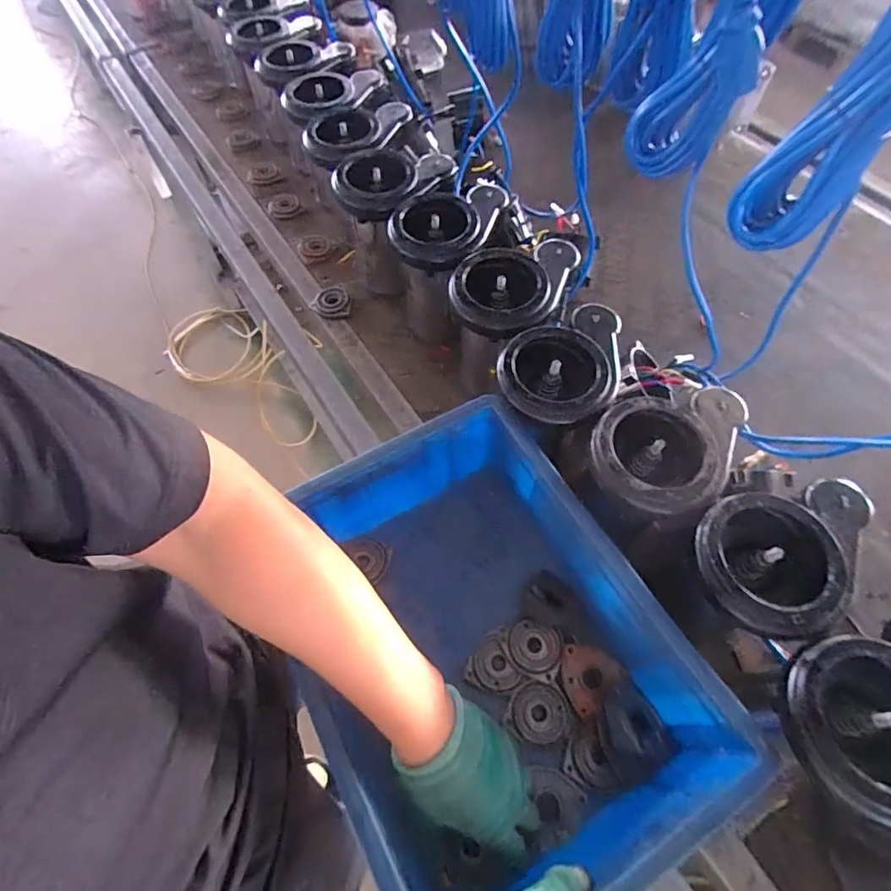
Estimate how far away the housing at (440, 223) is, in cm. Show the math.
Edges: (386, 224), (506, 207)
Real size ~ 15.9 cm
Size in pixels = sqrt((506 - 386)**2 + (224 - 207)**2) = 121 px
Focal length ~ 500 px
Depth = focal length * real size / size in pixels = 500 * 15.9 / 121 = 65.7 cm
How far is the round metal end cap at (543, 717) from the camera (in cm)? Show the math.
Edges: (504, 714), (573, 714)
Real size ~ 7.0 cm
Size in pixels = 573 - 504 = 69 px
Depth = focal length * real size / size in pixels = 500 * 7.0 / 69 = 50.7 cm
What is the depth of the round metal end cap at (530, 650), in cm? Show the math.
Edges: (533, 622), (533, 678)
Real size ~ 6.0 cm
Size in pixels = 678 - 622 = 56 px
Depth = focal length * real size / size in pixels = 500 * 6.0 / 56 = 53.6 cm
